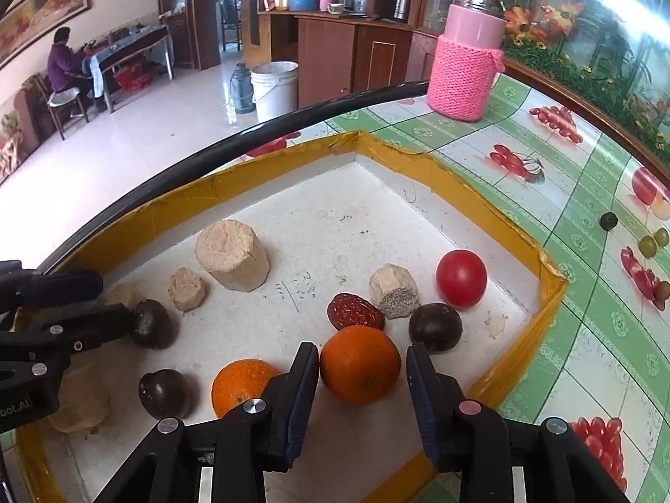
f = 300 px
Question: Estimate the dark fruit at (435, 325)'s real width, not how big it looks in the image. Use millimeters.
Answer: About 27 millimeters across.

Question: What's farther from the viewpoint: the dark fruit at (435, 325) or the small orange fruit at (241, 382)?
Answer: Looks like the dark fruit.

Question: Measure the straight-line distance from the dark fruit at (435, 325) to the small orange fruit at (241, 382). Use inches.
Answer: That's roughly 4 inches.

